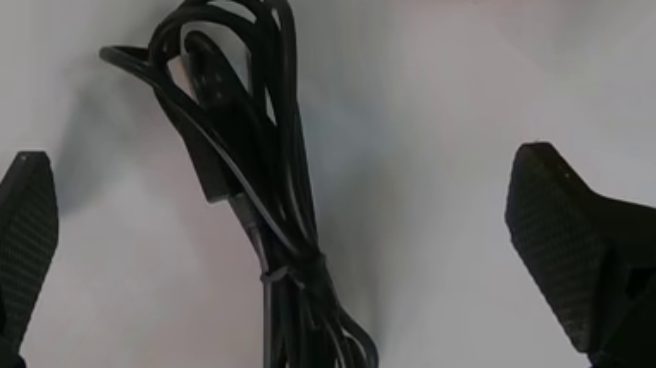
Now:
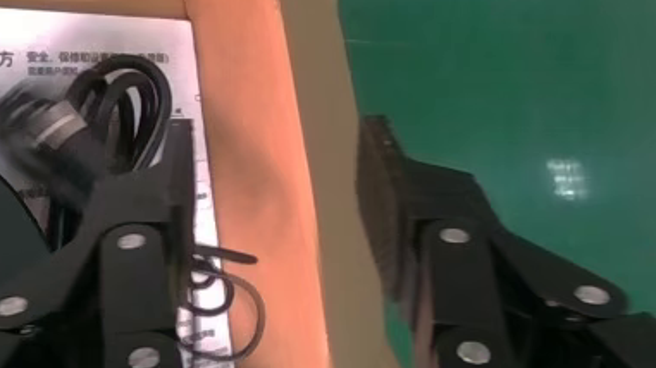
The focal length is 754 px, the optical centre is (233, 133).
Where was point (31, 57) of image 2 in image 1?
out of view
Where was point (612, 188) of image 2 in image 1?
out of view
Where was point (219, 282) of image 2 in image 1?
out of view
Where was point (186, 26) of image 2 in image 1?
out of view
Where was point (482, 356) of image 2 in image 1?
on the gripper
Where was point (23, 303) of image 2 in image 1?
on the gripper
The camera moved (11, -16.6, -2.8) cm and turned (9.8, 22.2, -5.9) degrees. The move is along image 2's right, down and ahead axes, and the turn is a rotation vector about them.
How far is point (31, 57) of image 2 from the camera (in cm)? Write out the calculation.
Same point in image 1: out of view, so can't triangulate
Depth by eye ≈ 30.6 cm
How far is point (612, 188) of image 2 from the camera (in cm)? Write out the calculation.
Same point in image 1: out of view, so can't triangulate
Depth by eye ≈ 219.9 cm
